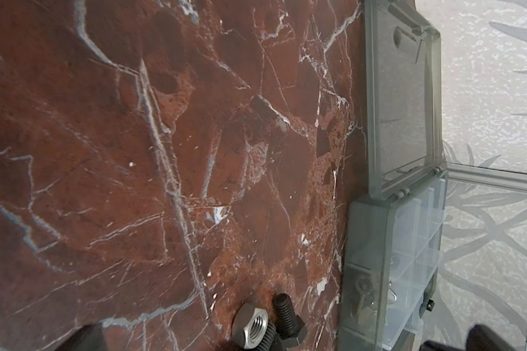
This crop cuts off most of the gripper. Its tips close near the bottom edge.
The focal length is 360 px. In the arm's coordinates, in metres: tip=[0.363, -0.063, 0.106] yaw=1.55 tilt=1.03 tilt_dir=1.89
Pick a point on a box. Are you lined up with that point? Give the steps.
Box: at (354, 322)
Spot straight below the gripper: (85, 253)
Offset right in the picture ≈ 0.245 m
Offset up in the picture ≈ -0.168 m
Picture right, in the arm's axes = (cos(yaw), sin(yaw)) = (cos(1.55), sin(1.55)) = (0.021, 1.000)
Picture up, in the arm's axes = (-sin(yaw), cos(yaw)) = (-1.000, 0.021)
Move = offset right × picture right + offset up × picture up = 0.245 × (0.021, 1.000) + (-0.168) × (-1.000, 0.021) = (0.173, 0.241) m
Target = tip + move = (0.363, -0.063) + (0.173, 0.241) = (0.536, 0.178) m
Length of the move = √(0.173² + 0.241²) = 0.297 m
Lined up (within 0.02 m)? 0.297 ≥ 0.02, so no
